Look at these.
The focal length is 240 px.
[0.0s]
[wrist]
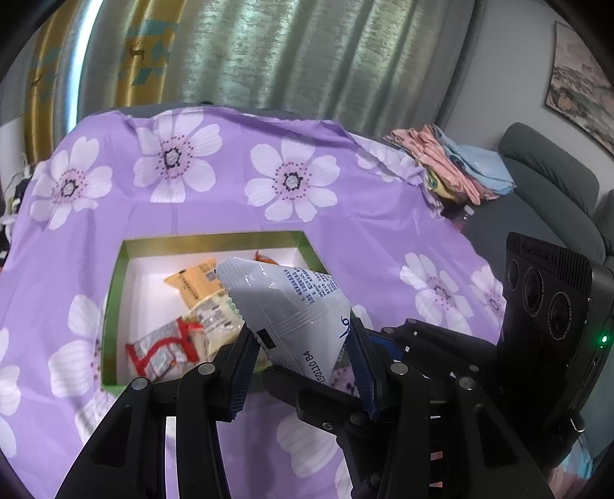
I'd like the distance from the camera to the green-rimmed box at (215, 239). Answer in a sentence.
The depth is 0.308 meters.
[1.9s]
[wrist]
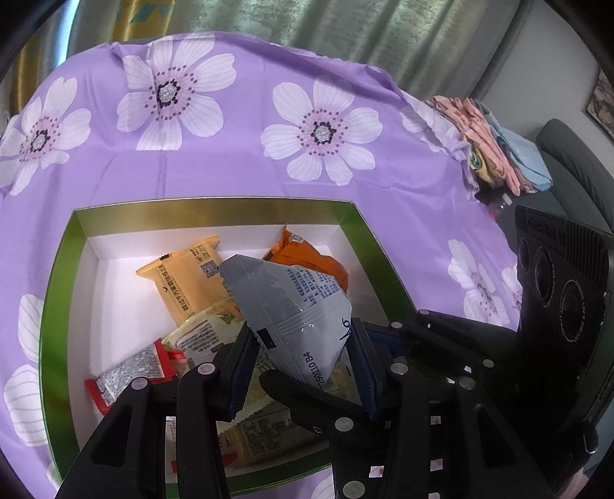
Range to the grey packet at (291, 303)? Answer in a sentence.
It's 0.095 meters away.
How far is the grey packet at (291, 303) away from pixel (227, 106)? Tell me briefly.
Estimated: 0.386 meters.
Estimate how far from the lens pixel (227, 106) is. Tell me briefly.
0.325 meters from the camera.
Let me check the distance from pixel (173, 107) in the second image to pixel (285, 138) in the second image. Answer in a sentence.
They're about 0.211 meters apart.
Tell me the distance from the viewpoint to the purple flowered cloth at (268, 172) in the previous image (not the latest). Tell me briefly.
0.530 meters or so.
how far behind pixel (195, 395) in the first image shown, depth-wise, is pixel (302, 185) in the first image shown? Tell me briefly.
Roughly 0.505 meters.
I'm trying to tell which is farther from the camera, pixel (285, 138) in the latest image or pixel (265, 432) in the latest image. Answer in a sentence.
Pixel (285, 138) in the latest image is the farther one.
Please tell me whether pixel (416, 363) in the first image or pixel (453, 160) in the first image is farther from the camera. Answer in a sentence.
It's pixel (453, 160) in the first image.
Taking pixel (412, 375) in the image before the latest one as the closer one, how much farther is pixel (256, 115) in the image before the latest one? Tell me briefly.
0.376 meters behind.
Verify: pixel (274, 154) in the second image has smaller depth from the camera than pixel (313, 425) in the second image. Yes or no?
No
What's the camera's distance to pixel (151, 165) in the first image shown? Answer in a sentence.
It's roughly 0.408 meters from the lens.
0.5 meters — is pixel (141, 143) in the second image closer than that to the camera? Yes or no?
Yes
